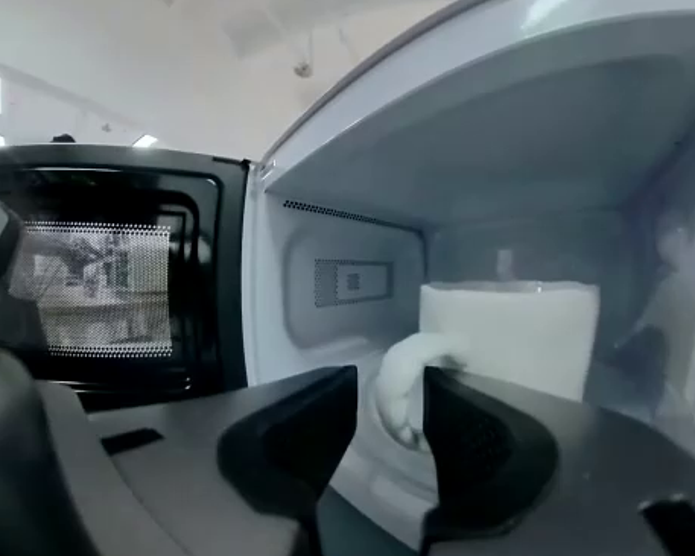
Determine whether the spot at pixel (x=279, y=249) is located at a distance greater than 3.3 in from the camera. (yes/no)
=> Yes
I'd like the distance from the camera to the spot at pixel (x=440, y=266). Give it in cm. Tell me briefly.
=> The camera is separated from the spot at pixel (x=440, y=266) by 34.2 cm.
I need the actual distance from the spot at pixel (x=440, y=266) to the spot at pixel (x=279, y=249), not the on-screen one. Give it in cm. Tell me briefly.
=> The distance from the spot at pixel (x=440, y=266) to the spot at pixel (x=279, y=249) is 24.8 cm.
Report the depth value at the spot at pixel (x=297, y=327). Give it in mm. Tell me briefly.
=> The depth of the spot at pixel (x=297, y=327) is 232 mm.
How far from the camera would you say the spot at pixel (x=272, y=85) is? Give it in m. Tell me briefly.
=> Along the camera's viewing axis, the spot at pixel (x=272, y=85) is 2.577 m out.
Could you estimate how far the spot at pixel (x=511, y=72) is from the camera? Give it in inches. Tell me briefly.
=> The spot at pixel (x=511, y=72) has a depth from the camera of 1.8 in.
